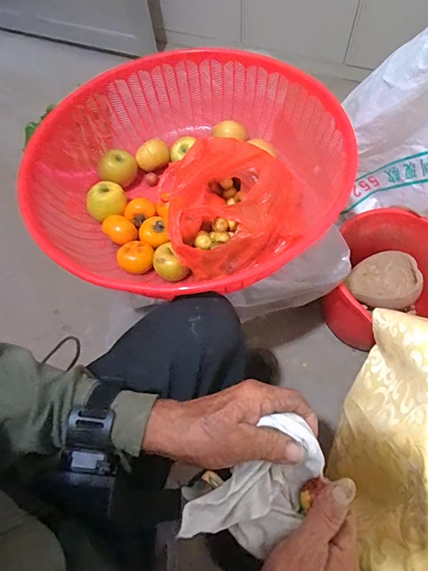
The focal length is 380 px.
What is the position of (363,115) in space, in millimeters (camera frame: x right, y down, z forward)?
(289, -329, 691)

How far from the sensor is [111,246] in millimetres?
744

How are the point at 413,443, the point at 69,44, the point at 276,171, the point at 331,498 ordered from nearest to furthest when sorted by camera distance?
the point at 331,498 → the point at 413,443 → the point at 276,171 → the point at 69,44

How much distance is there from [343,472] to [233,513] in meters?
0.374

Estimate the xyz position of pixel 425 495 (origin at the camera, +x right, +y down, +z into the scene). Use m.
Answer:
(0.230, 0.224, 0.432)

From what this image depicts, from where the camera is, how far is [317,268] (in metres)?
0.679

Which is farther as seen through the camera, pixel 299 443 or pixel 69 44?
pixel 69 44

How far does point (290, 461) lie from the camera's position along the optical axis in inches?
13.39

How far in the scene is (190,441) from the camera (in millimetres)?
335

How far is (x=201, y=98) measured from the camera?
32.73 inches

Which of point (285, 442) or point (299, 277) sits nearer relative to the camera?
point (285, 442)

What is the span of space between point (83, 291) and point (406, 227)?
1.057m

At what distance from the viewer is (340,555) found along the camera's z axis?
313mm

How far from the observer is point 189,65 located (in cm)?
76.9

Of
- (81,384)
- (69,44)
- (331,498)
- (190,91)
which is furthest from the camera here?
(69,44)

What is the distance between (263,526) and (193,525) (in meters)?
0.058

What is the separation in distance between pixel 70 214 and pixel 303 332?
0.596m

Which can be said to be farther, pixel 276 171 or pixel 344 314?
pixel 344 314

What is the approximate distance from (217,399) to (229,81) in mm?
683

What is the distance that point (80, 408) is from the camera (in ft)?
1.137

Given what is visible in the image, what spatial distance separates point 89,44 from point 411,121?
5.094 feet

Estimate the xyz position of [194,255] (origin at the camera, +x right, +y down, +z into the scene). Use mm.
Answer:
(-27, -46, 548)

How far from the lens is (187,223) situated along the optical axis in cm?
66.6
